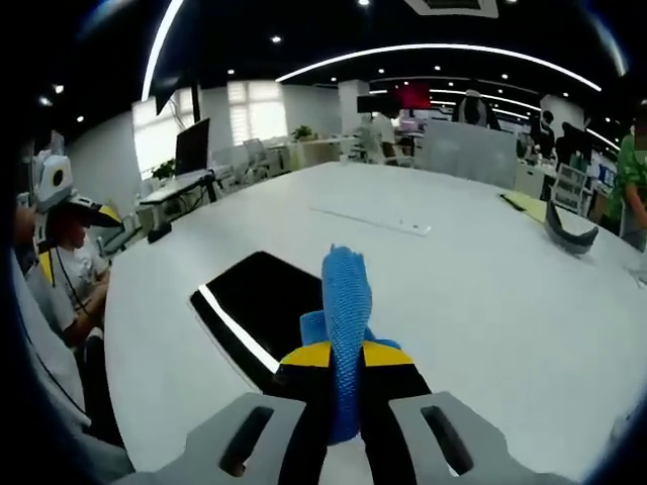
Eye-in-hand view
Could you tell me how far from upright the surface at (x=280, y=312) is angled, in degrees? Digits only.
89
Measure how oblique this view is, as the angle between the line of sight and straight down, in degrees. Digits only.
60
